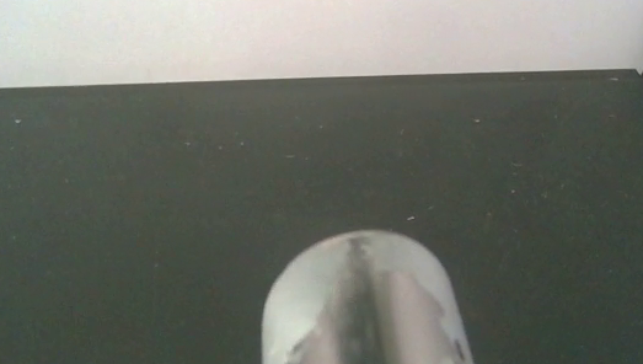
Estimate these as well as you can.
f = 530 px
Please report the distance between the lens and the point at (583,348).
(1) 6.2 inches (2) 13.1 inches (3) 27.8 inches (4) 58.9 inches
(2) 13.1 inches
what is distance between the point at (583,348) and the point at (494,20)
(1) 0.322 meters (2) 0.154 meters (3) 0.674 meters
(1) 0.322 meters
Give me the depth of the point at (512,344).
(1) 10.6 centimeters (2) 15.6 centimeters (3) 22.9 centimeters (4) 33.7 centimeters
(4) 33.7 centimeters
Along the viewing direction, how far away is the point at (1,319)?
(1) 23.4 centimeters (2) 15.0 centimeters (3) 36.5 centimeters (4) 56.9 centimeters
(3) 36.5 centimeters
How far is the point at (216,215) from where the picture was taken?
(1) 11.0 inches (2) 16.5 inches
(2) 16.5 inches
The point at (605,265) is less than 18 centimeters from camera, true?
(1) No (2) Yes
(1) No
